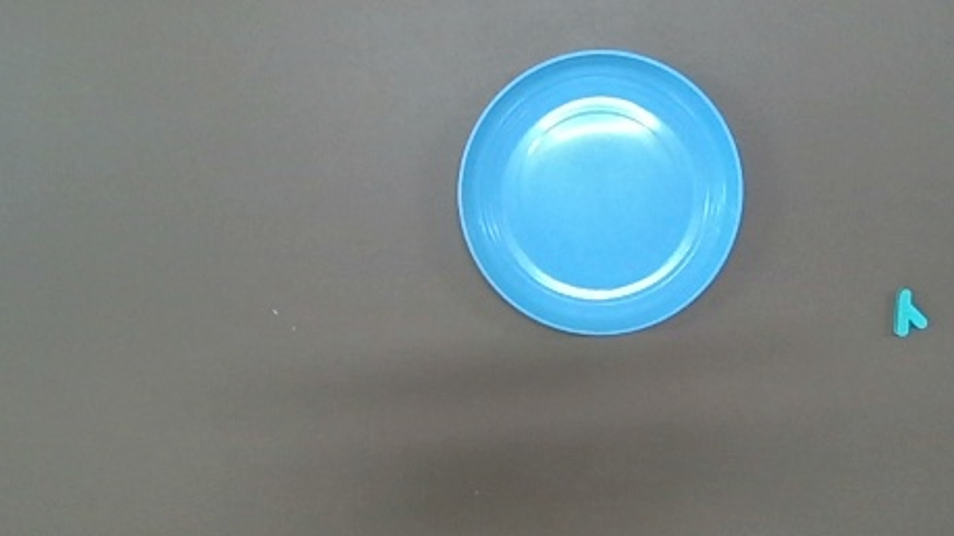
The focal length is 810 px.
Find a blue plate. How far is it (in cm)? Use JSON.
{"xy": [599, 177], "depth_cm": 57.5}
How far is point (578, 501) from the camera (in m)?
0.605
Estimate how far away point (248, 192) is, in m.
0.584
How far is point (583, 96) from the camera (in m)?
0.568
